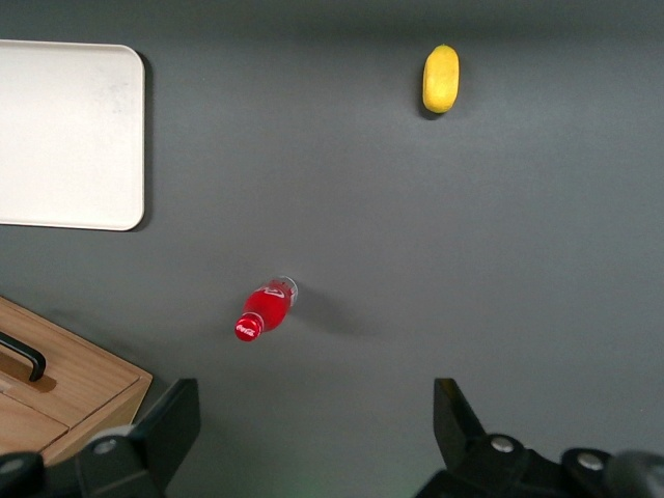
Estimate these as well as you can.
Locate the cabinet and estimate the distance from the camera (inches).
74,394, 21.0 in
